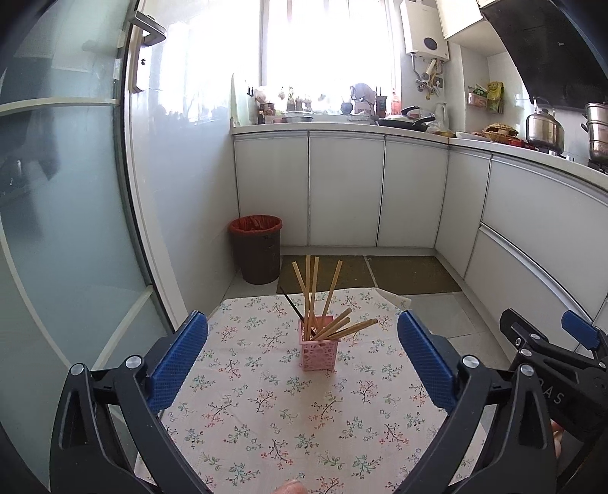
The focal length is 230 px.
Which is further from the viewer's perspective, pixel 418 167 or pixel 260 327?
pixel 418 167

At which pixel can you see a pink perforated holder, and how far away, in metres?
[319,353], 0.423 metres

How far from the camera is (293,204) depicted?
126.5 centimetres

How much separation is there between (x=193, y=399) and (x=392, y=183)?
126.9cm

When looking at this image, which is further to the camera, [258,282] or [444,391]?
[258,282]

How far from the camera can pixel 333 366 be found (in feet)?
1.467

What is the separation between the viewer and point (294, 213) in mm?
1291

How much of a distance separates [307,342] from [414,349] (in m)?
0.338

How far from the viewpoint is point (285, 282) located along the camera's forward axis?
1191mm

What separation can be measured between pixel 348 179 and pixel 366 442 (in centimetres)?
114.6

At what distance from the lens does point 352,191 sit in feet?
3.993

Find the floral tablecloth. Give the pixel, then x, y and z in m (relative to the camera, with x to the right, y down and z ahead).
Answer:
(265, 418), at (-0.071, 0.310, 0.343)

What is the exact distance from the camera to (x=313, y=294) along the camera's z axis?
0.451 meters

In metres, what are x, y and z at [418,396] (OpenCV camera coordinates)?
(0.229, 0.296, 0.361)

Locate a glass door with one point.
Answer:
(57,227)

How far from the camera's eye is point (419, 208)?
1236 millimetres

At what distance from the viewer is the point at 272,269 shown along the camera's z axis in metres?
1.183

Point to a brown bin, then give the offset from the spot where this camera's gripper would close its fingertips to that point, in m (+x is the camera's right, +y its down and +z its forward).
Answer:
(256, 249), offset (-0.223, -0.032, 0.951)

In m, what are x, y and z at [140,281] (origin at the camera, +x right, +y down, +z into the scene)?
(-0.323, 0.065, 0.376)

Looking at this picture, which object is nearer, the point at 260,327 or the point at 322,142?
the point at 260,327

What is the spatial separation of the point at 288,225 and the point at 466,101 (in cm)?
151.8
